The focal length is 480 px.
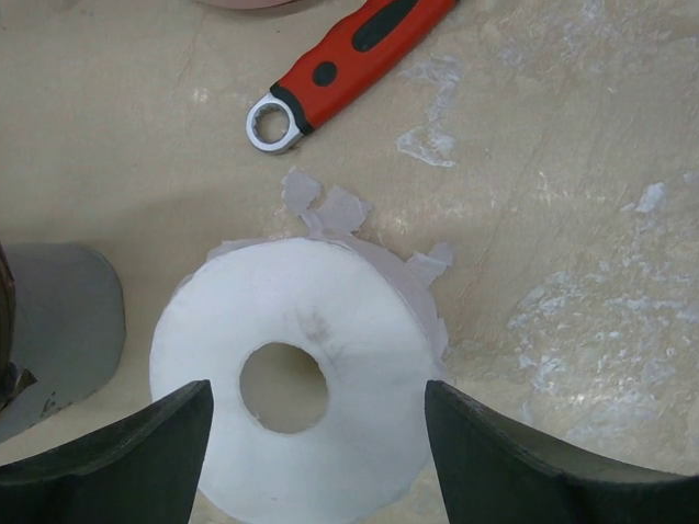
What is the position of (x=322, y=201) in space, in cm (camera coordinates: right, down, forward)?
(-1.6, -3.5, 27.2)

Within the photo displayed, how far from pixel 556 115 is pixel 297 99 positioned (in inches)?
5.30

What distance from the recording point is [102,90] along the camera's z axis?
0.296 metres

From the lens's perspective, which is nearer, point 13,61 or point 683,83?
point 683,83

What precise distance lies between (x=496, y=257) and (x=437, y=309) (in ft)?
0.138

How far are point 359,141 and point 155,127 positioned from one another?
0.424 ft

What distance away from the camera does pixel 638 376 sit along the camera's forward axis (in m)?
0.248

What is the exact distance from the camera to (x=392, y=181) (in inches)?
10.45

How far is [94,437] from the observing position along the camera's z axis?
8.8cm

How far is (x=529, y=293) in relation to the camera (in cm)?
25.5

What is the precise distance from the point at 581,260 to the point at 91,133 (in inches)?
11.87

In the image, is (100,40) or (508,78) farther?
(100,40)

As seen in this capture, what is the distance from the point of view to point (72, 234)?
30.6cm

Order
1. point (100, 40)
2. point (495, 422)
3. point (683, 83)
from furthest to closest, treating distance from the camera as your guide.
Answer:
1. point (100, 40)
2. point (683, 83)
3. point (495, 422)

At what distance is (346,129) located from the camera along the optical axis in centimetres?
26.9

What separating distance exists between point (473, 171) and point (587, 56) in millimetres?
78

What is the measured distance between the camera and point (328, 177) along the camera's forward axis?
0.272 metres

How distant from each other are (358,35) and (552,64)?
0.328ft

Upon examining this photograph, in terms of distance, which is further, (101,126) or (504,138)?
(101,126)

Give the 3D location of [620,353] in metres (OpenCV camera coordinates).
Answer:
(0.138, 0.047, 0.249)

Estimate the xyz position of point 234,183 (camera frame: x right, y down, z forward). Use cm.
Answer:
(-6.9, -4.7, 28.3)

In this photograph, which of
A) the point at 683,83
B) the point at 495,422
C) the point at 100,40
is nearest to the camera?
the point at 495,422

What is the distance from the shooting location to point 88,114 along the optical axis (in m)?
0.299
